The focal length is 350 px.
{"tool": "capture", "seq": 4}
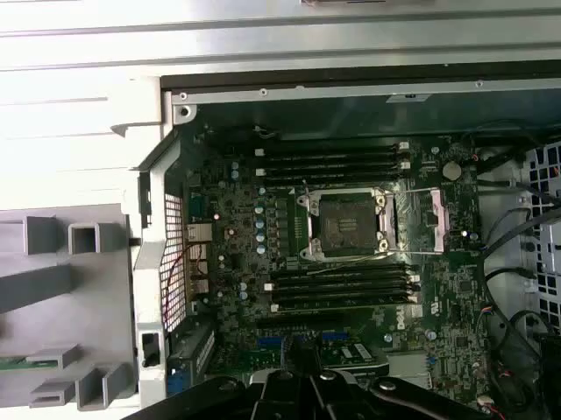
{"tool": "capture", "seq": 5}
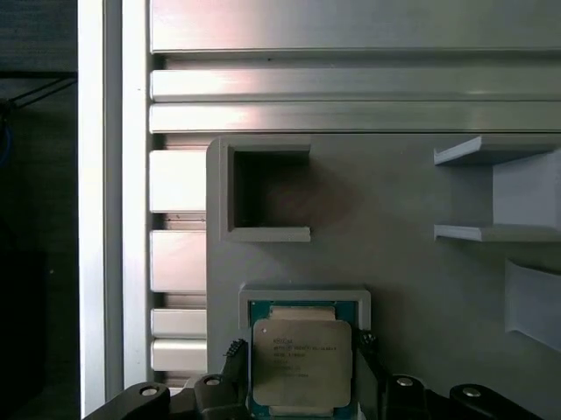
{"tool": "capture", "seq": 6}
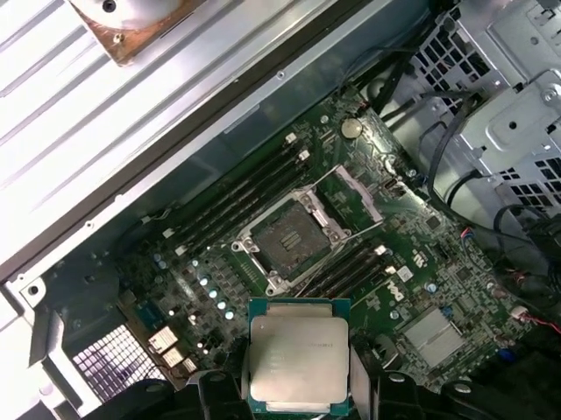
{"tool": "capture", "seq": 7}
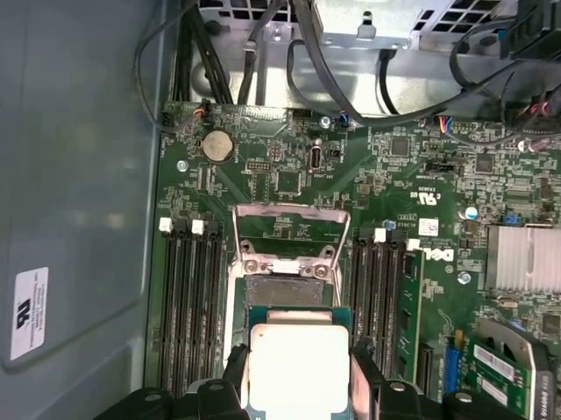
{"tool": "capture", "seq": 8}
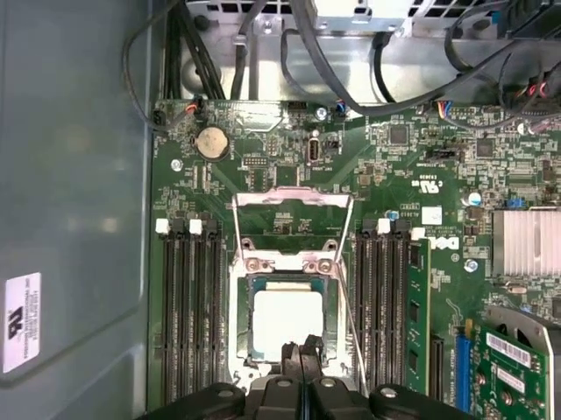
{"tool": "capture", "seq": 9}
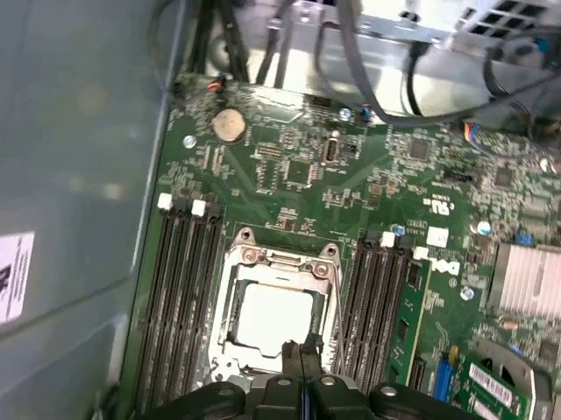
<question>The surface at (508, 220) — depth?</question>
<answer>~22.7 centimetres</answer>
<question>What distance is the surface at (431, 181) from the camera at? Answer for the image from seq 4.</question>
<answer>~36.9 centimetres</answer>
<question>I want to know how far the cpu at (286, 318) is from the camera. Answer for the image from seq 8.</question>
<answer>~21.8 centimetres</answer>
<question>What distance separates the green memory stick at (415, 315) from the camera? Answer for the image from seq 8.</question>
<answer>~20.9 centimetres</answer>
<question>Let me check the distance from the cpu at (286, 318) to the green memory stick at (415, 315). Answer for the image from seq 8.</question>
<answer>~7.9 centimetres</answer>
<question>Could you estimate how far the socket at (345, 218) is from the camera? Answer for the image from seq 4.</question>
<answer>~36.3 centimetres</answer>
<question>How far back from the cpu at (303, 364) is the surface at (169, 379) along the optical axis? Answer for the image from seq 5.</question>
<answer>~2.8 centimetres</answer>
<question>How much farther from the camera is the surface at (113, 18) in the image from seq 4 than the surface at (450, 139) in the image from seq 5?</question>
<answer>22.3 centimetres</answer>
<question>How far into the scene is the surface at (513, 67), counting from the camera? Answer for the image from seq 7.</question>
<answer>~21.6 centimetres</answer>
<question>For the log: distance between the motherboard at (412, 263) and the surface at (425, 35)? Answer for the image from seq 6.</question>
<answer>~21.3 centimetres</answer>
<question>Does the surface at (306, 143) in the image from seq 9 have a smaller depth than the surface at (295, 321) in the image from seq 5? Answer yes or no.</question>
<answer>No</answer>
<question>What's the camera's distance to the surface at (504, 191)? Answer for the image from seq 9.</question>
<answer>~22.7 centimetres</answer>
